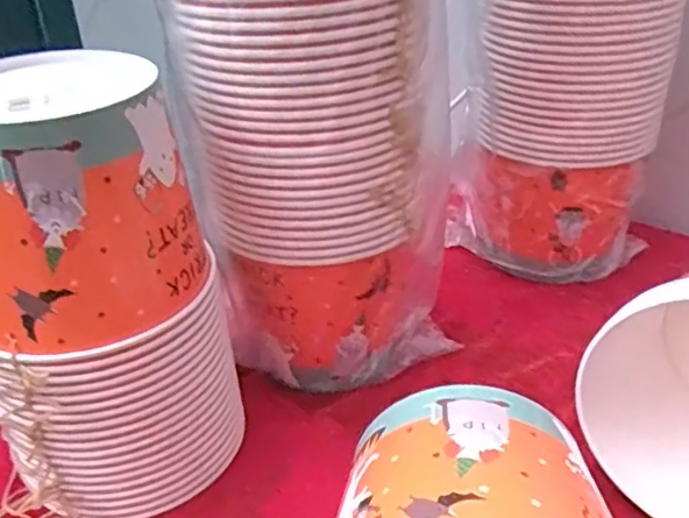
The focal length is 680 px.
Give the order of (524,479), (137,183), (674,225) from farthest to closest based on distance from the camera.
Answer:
(674,225), (137,183), (524,479)

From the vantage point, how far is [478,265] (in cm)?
74.3

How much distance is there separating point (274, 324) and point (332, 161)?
0.15 metres

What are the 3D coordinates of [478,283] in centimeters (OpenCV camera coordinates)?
(14.0, 2.6, 71.0)

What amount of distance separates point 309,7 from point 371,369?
0.29 meters

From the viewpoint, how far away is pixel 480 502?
0.27 meters

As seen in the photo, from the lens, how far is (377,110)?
443 mm

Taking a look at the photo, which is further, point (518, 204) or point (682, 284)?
point (518, 204)

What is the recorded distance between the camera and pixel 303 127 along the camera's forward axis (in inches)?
17.09

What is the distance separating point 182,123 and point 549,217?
361 mm

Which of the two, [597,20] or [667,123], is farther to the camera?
[667,123]

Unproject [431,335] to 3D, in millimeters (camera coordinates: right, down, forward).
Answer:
(76, 67, 593)

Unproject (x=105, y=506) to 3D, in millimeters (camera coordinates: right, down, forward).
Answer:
(-162, 168, 453)

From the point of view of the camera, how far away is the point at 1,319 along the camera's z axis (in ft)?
1.25

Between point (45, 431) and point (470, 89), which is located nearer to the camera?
point (45, 431)

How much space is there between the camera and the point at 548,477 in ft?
0.97

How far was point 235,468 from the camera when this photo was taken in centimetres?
49.0

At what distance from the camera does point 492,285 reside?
27.61 inches

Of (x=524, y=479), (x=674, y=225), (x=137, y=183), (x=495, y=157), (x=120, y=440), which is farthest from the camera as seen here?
(x=674, y=225)

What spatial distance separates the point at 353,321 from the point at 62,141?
0.853ft

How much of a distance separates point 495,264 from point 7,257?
1.634ft

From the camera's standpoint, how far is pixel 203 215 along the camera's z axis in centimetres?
50.4

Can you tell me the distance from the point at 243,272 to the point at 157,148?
0.515 feet
